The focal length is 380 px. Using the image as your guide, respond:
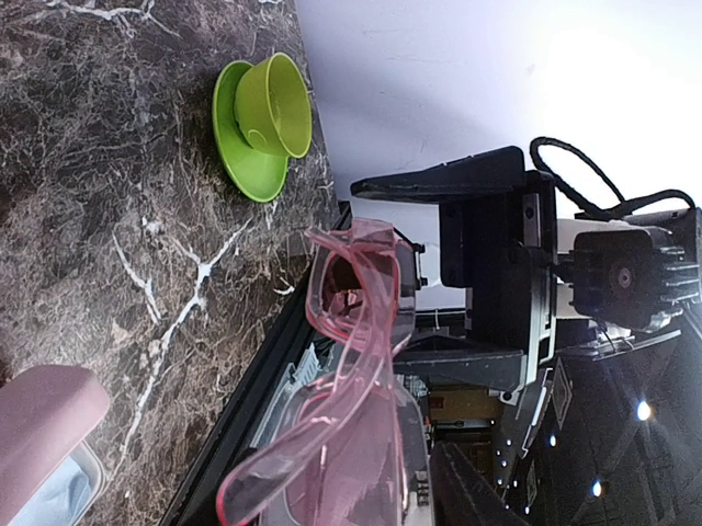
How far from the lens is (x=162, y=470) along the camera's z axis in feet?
0.727

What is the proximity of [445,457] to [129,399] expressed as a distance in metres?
0.209

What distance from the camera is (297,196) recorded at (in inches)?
20.03

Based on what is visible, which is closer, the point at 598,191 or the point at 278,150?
the point at 278,150

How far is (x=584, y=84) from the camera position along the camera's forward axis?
0.539m

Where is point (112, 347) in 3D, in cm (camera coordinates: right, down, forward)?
(-14.2, 5.2, 20.0)

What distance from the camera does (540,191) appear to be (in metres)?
0.173

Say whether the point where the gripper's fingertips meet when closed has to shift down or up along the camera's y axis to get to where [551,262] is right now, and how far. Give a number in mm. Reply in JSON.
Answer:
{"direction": "up", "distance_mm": 55}

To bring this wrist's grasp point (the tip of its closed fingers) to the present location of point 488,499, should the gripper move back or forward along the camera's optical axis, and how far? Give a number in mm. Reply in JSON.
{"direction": "back", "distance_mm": 31}

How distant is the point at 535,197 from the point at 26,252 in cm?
26.3

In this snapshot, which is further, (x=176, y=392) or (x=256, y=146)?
(x=256, y=146)

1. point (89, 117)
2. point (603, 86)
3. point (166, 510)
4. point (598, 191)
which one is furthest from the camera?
point (598, 191)

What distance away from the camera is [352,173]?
28.75 inches

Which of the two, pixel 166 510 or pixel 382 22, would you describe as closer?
pixel 166 510

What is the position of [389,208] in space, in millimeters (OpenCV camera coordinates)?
(97, -111, 745)

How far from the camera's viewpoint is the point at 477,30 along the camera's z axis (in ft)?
1.793

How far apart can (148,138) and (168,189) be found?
1.65 inches

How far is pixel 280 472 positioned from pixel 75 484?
163 mm

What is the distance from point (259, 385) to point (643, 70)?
82.5 cm

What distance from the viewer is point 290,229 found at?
0.475 metres

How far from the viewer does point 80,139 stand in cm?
18.0

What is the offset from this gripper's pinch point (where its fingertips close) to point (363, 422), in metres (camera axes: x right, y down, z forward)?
(0.003, -0.012, 0.003)

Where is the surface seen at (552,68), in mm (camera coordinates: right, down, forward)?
(380, -354, 543)

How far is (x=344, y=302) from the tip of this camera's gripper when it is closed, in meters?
0.064

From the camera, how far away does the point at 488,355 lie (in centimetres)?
16.1

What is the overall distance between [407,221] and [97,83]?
634mm

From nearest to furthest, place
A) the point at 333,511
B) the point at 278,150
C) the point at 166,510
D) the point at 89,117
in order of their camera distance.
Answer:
the point at 333,511 < the point at 89,117 < the point at 166,510 < the point at 278,150
